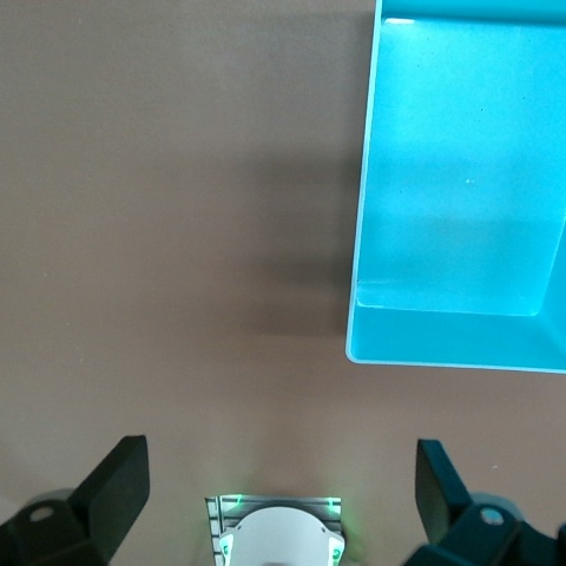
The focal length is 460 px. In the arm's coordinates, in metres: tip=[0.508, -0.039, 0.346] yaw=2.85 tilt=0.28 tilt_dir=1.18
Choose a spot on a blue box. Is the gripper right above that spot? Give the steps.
Blue box: pixel (524, 117)
Spot straight below the gripper: (310, 215)
Error right in the picture: about 0.211 m
Error up in the picture: about 0.097 m
Picture right, in the arm's axes = (cos(yaw), sin(yaw)) = (cos(2.85), sin(2.85)) = (-0.958, 0.287)
Picture up, in the arm's axes = (-sin(yaw), cos(yaw)) = (-0.287, -0.958)
Move = error right * picture right + error up * picture up = 0.211 * (-0.958, 0.287) + 0.097 * (-0.287, -0.958) = (-0.230, -0.032) m
Goal = tip + move = (0.508, -0.039) + (-0.230, -0.032) = (0.278, -0.071) m
Distance to move = sqrt((-0.230)^2 + (-0.032)^2) = 0.232 m
Lined up (within 0.02 m)? 0.232 >= 0.02, so no
